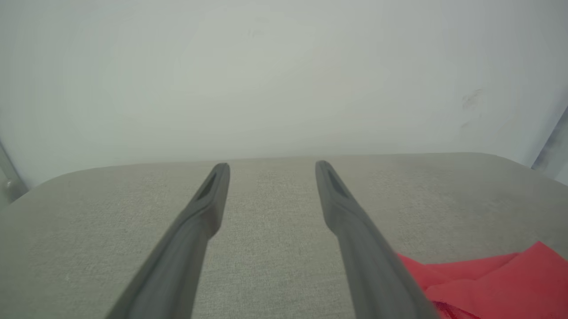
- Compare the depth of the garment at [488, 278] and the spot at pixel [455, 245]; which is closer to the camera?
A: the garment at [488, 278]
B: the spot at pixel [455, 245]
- A: the garment at [488, 278]
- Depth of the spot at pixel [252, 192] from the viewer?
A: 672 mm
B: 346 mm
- B: 346 mm
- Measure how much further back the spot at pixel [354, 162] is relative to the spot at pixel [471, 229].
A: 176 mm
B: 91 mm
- A: 176 mm
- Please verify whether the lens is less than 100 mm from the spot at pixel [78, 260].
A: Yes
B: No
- B: No
